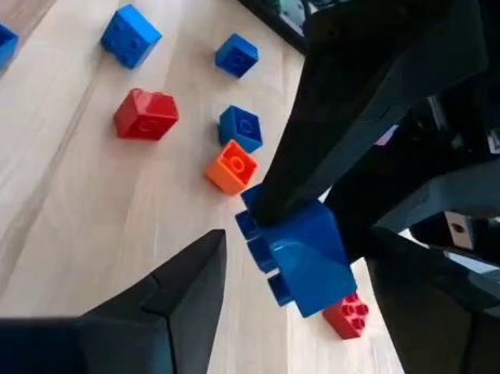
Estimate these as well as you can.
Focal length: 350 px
Suppose the red block located at (146, 116) were placed in the small blue cube located at (238, 53)'s spot. Would it appear larger in the camera image than it does now?

no

To protect a centred gripper from the red block located at (146, 116), on which side should a bumper pad go, left or right?

left

